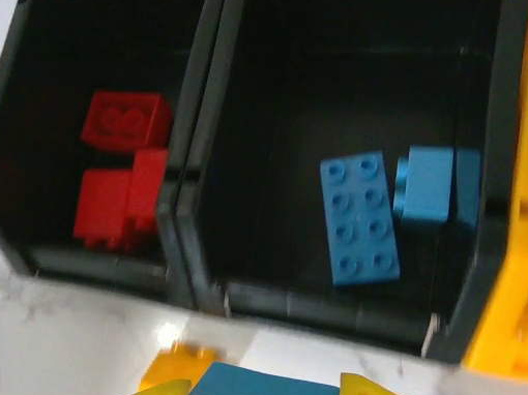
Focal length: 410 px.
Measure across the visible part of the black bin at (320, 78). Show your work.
Physical size ≈ 11.8 cm
Edge pixels: (190, 148), (511, 180)
Size in the image = √((511 − 190)² + (180 − 148)²) = 323 px
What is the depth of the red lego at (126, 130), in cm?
24.6
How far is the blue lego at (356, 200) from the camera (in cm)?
20.7
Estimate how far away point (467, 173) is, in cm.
15.9
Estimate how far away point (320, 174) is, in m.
0.230
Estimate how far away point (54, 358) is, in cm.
25.7
